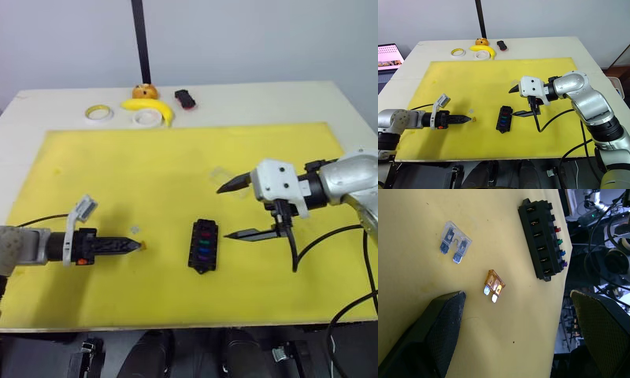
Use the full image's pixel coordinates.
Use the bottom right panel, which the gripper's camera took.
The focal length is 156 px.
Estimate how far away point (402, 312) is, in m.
0.067
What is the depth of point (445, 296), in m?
0.080
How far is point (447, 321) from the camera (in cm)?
7.1
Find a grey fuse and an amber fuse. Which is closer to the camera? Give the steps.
Grey fuse: pixel (455, 242), depth ~ 9.6 cm
Amber fuse: pixel (494, 284), depth ~ 12.0 cm
Comparison: 9.6 < 12.0
Closer to the camera: grey fuse
